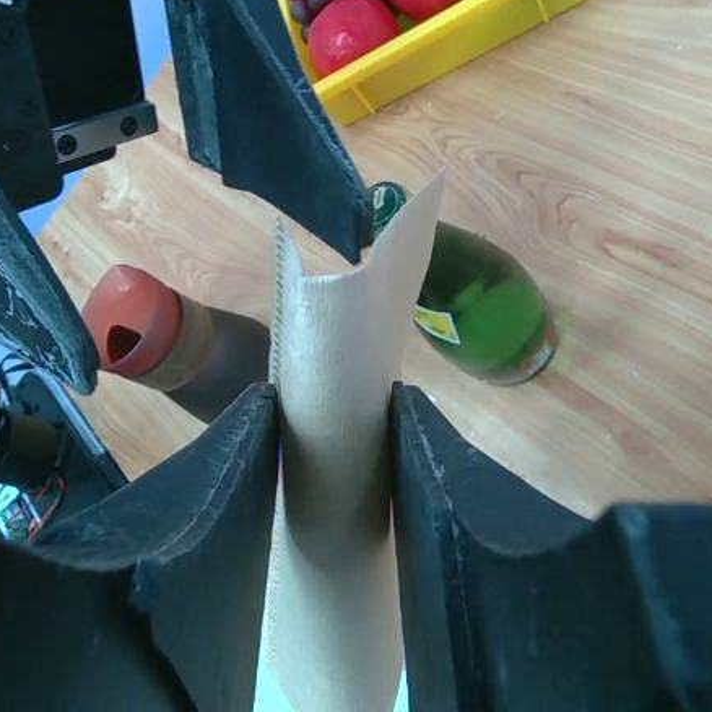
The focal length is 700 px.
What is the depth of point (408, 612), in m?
0.109
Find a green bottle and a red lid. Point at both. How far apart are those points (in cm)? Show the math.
Green bottle: pixel (481, 317), depth: about 35.8 cm
Red lid: pixel (132, 312), depth: about 45.9 cm
Gap in the image plane: about 20.8 cm
Depth gap = 45.9 - 35.8 = 10.1 cm
Distance = sqrt(gap in the image plane^2 + depth gap^2) = sqrt(20.8^2 + 10.1^2) = 23.1 cm
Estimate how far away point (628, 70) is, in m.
0.479
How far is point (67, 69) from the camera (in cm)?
18.9
